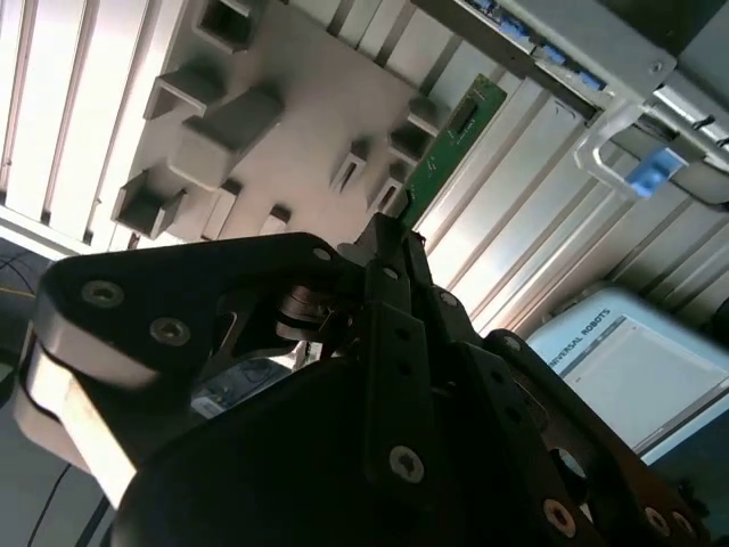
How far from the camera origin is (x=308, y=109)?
0.35 metres

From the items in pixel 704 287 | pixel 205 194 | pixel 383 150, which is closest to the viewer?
pixel 383 150

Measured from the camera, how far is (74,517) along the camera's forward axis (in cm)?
147.3

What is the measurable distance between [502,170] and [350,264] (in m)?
0.28

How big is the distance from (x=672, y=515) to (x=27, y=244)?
20.32 inches

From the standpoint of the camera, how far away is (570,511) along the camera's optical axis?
2.72 inches

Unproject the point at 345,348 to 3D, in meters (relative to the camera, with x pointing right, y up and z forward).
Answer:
(-0.004, -0.018, 0.102)

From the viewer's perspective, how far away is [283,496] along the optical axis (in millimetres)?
60

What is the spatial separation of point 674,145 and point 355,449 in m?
0.20

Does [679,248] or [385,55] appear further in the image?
[679,248]

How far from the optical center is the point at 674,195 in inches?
14.60

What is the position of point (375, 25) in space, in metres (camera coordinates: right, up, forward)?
(0.009, 0.174, 0.319)

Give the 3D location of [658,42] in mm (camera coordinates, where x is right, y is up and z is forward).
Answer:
(126, 97, 189)

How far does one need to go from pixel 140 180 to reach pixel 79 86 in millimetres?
84

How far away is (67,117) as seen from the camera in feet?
1.20

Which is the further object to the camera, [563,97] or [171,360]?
[563,97]

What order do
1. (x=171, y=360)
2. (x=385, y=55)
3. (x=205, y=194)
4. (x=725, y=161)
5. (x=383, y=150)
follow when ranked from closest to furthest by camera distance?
1. (x=171, y=360)
2. (x=725, y=161)
3. (x=385, y=55)
4. (x=383, y=150)
5. (x=205, y=194)

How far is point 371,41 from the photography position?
1.066 feet

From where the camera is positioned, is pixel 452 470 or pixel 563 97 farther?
pixel 563 97

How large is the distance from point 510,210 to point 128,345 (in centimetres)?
36.2

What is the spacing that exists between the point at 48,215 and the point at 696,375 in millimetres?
646

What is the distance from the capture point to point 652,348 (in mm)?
422

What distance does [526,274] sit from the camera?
0.42 meters
